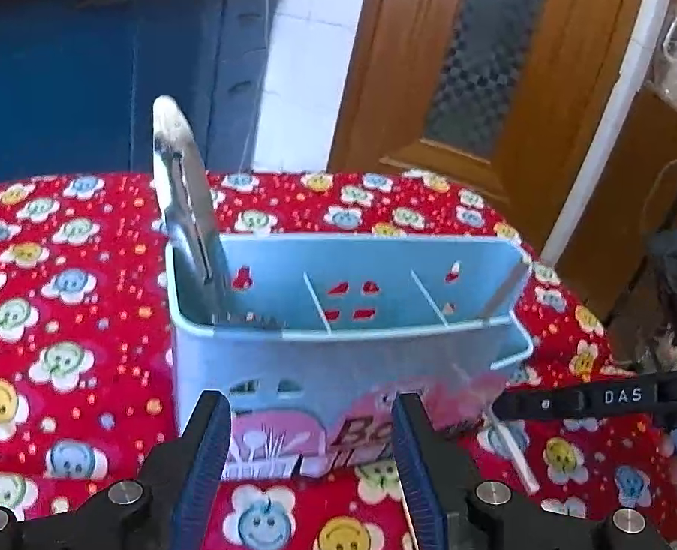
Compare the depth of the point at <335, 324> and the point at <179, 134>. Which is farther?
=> the point at <335, 324>
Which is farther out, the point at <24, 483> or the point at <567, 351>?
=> the point at <567, 351>
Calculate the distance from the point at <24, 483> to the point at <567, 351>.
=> 0.409 m
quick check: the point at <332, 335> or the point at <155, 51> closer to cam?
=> the point at <332, 335>
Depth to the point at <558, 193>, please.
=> 1.502 m
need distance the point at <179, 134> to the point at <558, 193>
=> 1.594 m
